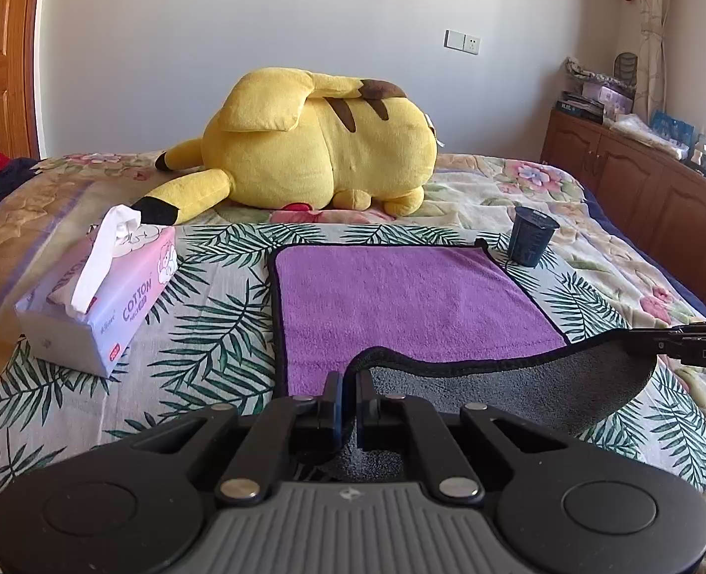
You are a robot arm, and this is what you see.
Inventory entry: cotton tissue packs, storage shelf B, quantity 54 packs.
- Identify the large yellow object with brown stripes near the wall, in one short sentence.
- It is a big Pikachu plush toy lying on its side.
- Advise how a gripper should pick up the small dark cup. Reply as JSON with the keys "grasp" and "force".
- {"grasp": "close the jaws around opposite sides of the cup, or pinch its rim", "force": "gentle, so the cup is not crushed"}
- Camera-to-bed at (538, 182) range? Reply in plain English.
- About 863 mm.
- what is distance of the big yellow plush toy at (318, 143) to the camera
Reply in plain English.
- Maybe 517 mm.
- Camera-to-spot at pixel (472, 11) range? Reply in plain English.
- Looks like 1223 mm.
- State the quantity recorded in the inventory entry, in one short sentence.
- The recorded quantity is 54 packs.
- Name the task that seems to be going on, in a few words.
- Folding a towel.
- Tell which is farther away: the purple towel at (398, 292) or the spot at pixel (560, 69). Reply in plain English.
- The spot at pixel (560, 69).
